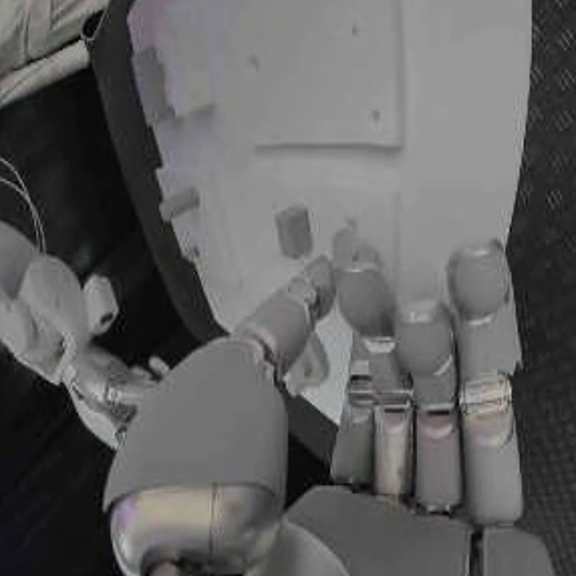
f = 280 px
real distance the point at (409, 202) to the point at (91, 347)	13.8 inches
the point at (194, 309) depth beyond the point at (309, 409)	8.9 inches
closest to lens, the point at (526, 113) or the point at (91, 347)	the point at (526, 113)
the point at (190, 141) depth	10.0 inches
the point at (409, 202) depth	4.6 inches
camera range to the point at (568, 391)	3.2 inches
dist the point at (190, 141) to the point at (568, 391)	12.8 inches
